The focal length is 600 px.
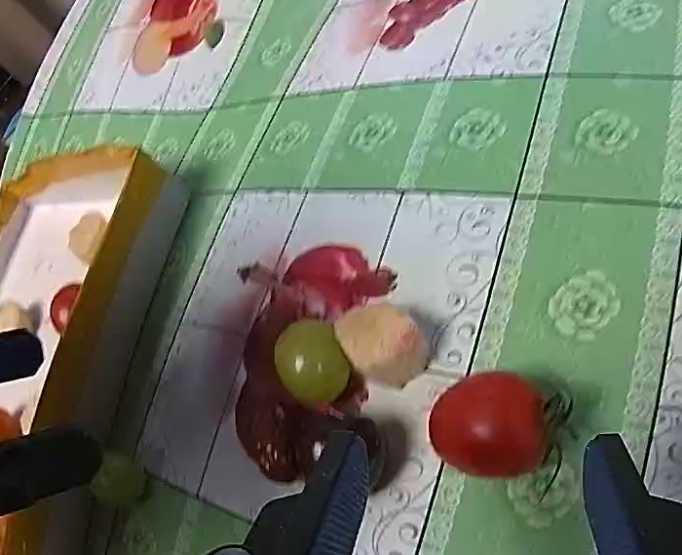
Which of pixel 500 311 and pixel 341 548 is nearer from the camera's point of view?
pixel 341 548

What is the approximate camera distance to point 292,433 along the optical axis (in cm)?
19.1

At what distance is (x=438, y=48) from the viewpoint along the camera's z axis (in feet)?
0.86

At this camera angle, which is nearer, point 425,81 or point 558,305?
point 558,305

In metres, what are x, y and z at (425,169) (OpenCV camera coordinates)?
(0.032, -0.043, 0.232)

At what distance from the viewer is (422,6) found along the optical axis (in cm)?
28.4

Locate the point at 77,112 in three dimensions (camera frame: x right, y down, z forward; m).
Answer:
(-0.198, -0.118, 0.401)

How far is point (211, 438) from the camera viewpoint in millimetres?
229

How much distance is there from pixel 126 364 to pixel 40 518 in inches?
3.31

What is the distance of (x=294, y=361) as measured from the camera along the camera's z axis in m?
0.20

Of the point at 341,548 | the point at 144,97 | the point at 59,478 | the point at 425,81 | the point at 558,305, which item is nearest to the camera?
the point at 341,548

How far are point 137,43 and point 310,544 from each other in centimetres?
39.3

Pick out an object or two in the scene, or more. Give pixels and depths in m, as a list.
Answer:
- pale peeled fruit (381,344): 0.187 m
- green grape (313,361): 0.195 m
- cherry tomato (488,424): 0.145 m

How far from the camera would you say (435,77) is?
25.3cm

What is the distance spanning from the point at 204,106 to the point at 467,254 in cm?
21.3

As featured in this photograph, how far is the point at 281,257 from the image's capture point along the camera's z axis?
25.2cm

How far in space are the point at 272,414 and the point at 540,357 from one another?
3.56 inches

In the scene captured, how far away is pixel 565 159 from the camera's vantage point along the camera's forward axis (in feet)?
0.66
